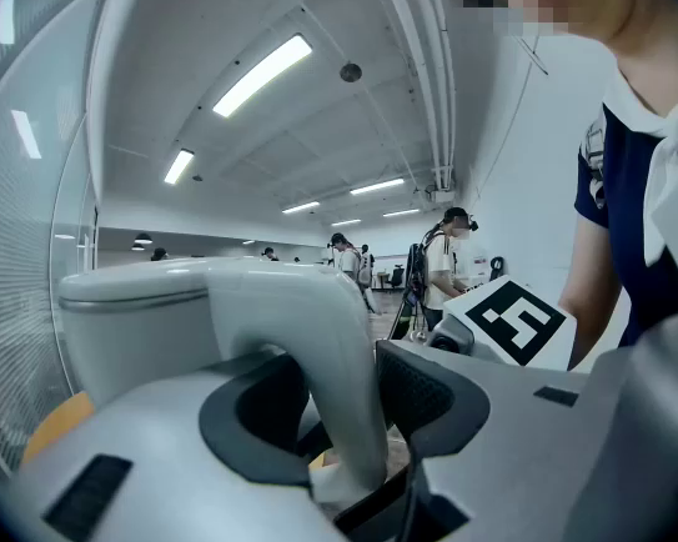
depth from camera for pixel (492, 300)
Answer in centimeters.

Somewhere near 11.2 cm.

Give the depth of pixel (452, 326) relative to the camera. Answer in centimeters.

Close to 11.2 cm.

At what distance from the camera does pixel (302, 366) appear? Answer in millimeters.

The camera is 75 mm from pixel (302, 366).

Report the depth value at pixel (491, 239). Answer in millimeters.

I'd estimate 2163 mm.

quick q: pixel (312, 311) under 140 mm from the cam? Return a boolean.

True

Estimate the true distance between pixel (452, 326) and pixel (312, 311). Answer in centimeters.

approx 9.6 cm

